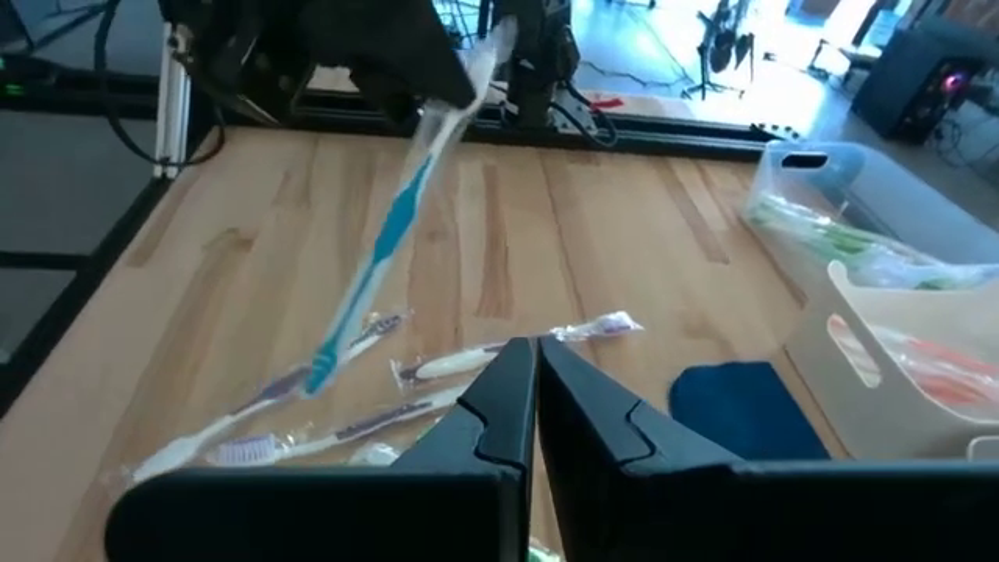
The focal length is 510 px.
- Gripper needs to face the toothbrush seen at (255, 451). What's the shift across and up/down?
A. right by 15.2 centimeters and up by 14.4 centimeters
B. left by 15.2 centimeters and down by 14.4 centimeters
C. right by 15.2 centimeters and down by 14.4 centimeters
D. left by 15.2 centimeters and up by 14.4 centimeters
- B
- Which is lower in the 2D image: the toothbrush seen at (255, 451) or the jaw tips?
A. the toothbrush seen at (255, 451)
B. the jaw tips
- A
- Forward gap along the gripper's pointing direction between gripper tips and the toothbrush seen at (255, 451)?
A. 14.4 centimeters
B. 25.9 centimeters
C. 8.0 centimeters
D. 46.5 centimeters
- A
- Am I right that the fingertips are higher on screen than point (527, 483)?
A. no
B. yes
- B
